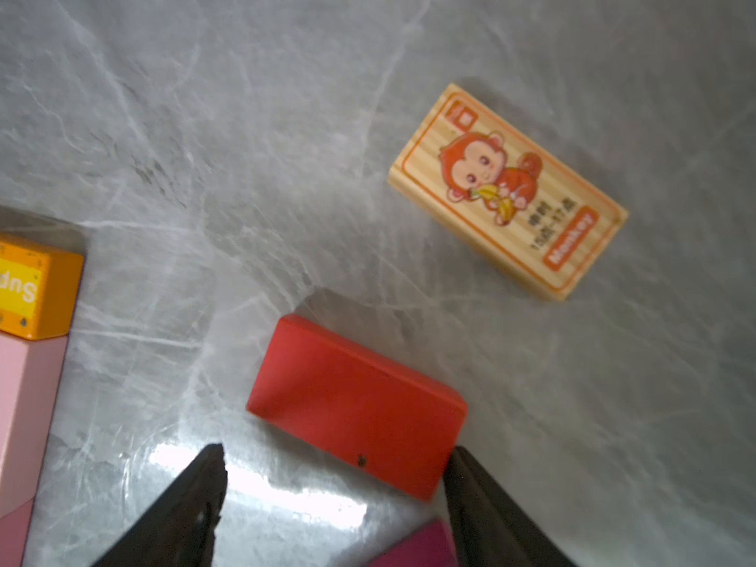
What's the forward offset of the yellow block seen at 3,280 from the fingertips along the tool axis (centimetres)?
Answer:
Around 3.3 centimetres.
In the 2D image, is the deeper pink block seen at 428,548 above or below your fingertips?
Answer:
Below.
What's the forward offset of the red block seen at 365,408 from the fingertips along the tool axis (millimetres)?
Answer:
Around 5 millimetres.
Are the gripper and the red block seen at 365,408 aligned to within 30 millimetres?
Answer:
Yes.
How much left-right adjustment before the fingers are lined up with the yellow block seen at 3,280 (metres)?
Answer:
0.113 metres left.
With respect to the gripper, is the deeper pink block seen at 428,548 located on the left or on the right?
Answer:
Right.
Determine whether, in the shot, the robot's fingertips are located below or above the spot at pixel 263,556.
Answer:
Above.
